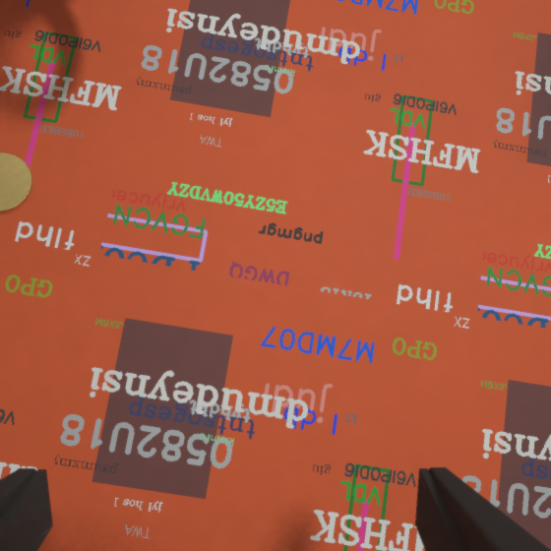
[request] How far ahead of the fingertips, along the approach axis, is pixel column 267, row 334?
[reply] About 8.0 centimetres along the axis.
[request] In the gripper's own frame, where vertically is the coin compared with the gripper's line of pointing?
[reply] Looks like 7.1 centimetres up.
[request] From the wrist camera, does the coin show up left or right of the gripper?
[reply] Left, judging by the image.
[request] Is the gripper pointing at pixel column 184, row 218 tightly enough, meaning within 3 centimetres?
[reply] No.
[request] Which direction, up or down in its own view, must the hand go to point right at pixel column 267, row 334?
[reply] Up, as the camera sees it.
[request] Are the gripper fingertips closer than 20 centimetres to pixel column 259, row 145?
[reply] Yes.
